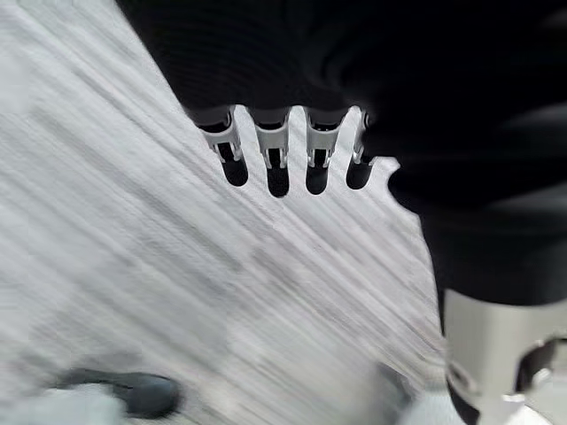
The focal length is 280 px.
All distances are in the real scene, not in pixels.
What's the length of the vector from pixel (283, 391) to pixel (50, 212)?
Answer:
22.3 inches.
what's the real distance pixel (257, 220) to pixel (282, 230)
Answer:
2.5 inches.
Pixel (456, 347) — depth?
Answer:
2.8 inches.
Depth reading at pixel (283, 391)?
Answer:
22.9 inches.
Distance of pixel (538, 343) from the lens?
Answer:
2.3 inches.
Let me know the depth of pixel (282, 230).
Answer:
26.0 inches.
the depth at pixel (257, 220)?
Answer:
25.3 inches.
Let me know the depth of pixel (50, 212).
Answer:
19.8 inches.
